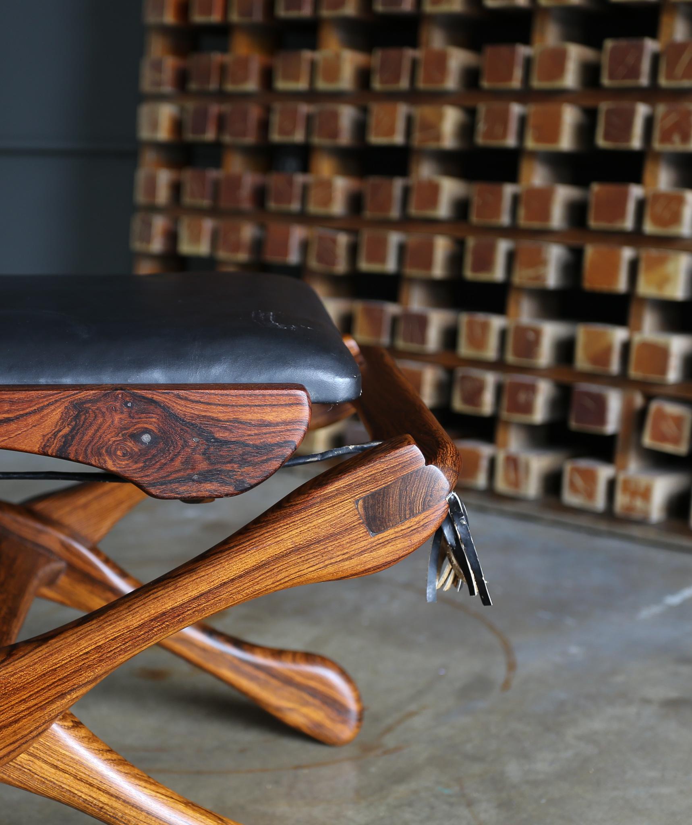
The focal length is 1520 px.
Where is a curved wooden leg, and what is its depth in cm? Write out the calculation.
Pixel: (200, 645)
Opposite edges: (0, 504), (356, 734)
Span in pixels = √((356 − 0)² + (734 − 504)²) = 424 px
Real span ≈ 38.0 cm
Depth = focal length × real span / span in pixels = 1520 × 38.0 / 424 = 136.2 cm
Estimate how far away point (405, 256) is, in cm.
201.1
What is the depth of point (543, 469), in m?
1.961
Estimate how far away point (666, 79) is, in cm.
179.9
